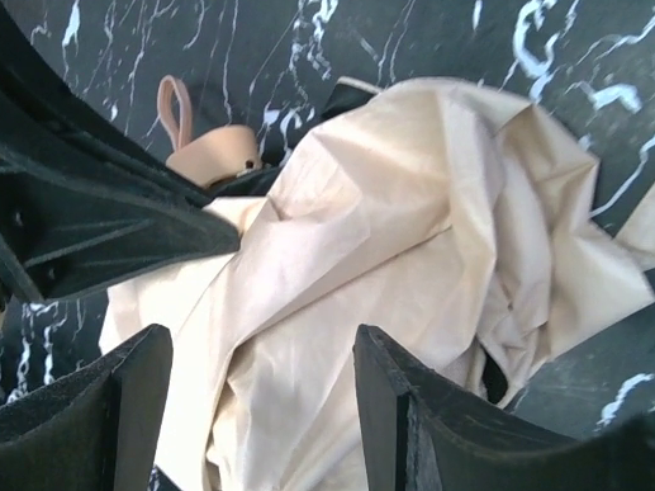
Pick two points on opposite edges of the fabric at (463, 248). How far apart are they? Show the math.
True size ≈ 11.6 cm
Edges: (351, 112), (553, 357)
Size in pixels = sqrt((553 - 351)^2 + (357 - 112)^2) = 318 px
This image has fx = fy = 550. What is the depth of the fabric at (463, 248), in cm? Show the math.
Distance = focal length * true size / size in pixels = 550 * 11.6 / 318 = 20.1 cm
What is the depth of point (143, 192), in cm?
19.1
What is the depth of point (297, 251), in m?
0.190
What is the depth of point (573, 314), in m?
0.192
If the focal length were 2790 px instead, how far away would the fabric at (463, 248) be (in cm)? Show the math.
Distance = focal length * true size / size in pixels = 2790 * 11.6 / 318 = 101.8 cm
